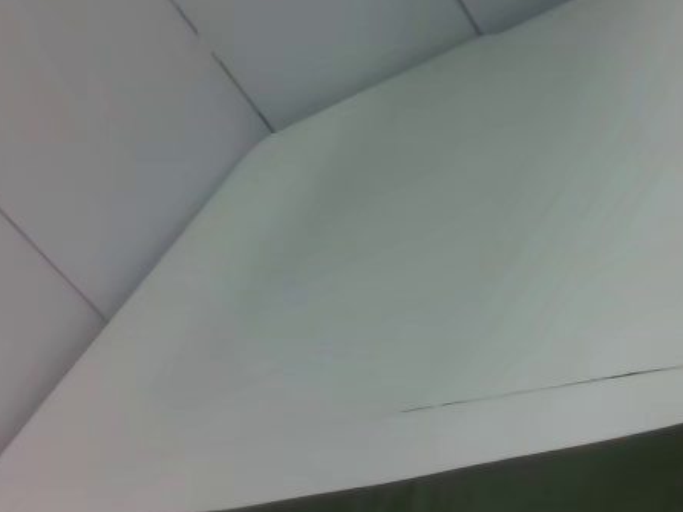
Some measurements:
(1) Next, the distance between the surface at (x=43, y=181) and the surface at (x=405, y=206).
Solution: Around 47.7 cm, point to point.
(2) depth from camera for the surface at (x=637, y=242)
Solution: Around 55.2 cm.
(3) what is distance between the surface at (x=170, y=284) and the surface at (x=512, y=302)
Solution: I'd say 55.8 cm.
